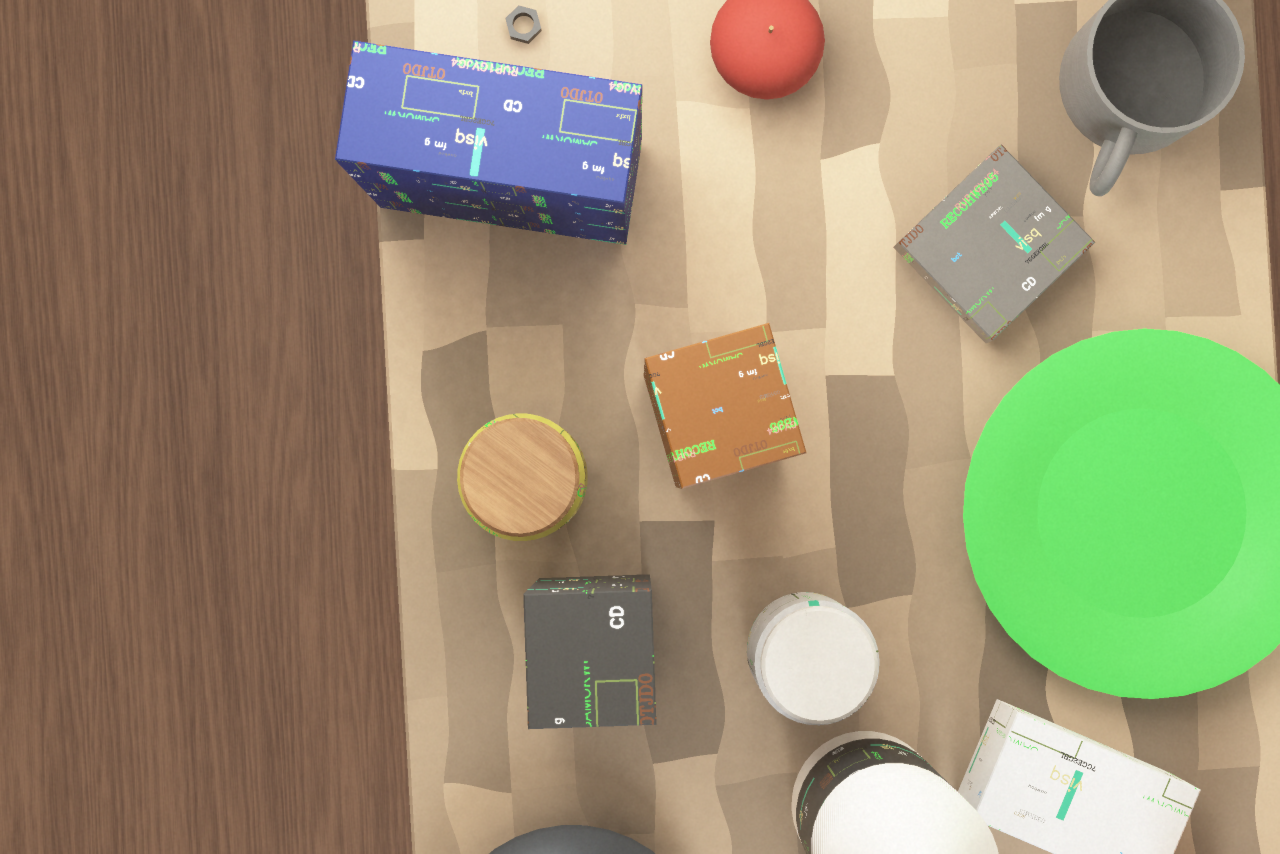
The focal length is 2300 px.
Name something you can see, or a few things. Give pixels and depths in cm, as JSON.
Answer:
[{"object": "box", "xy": [723, 406], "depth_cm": 117.2}, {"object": "mug", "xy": [1148, 76], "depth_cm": 137.6}]

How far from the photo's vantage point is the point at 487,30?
1.38 m

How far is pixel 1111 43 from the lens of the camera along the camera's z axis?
137.6 cm

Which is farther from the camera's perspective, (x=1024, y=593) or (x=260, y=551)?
(x=260, y=551)

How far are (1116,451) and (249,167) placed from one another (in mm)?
932

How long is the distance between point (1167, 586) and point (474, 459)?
42.4 cm

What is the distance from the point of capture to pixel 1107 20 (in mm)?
1376

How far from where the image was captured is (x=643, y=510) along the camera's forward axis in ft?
4.51

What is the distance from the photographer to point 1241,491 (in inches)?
53.94

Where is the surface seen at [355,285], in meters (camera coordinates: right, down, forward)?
(-0.249, -0.124, 2.014)

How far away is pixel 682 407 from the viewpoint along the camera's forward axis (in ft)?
3.85

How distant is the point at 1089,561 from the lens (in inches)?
53.90

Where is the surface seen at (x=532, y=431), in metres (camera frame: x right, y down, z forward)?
(-0.060, 0.002, 1.275)

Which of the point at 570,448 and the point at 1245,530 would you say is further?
the point at 1245,530

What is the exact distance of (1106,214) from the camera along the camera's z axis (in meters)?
1.38

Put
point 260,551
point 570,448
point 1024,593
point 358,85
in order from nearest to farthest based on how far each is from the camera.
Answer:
point 358,85, point 570,448, point 1024,593, point 260,551

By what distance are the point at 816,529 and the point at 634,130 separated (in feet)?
1.03

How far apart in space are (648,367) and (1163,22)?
0.43 metres
